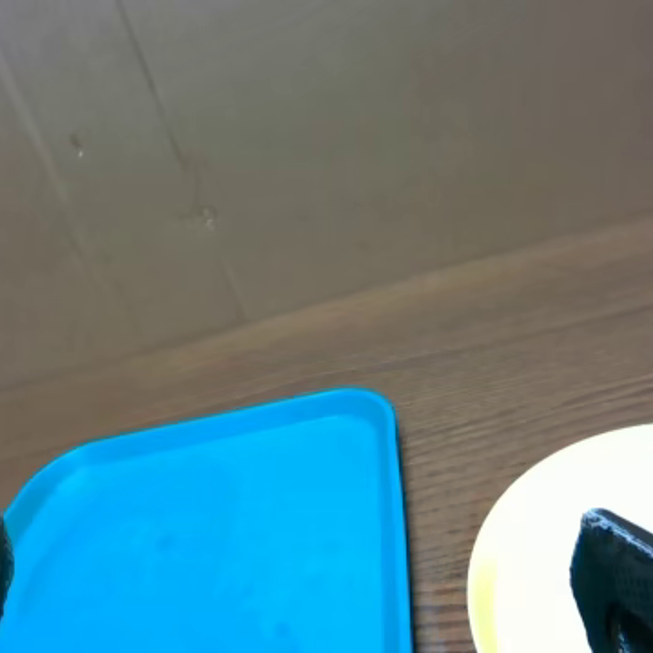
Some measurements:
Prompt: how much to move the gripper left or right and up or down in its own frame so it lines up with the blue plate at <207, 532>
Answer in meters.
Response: Move 0.052 meters left and 0.199 meters down.

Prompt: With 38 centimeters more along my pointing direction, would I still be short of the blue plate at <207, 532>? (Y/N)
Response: N.

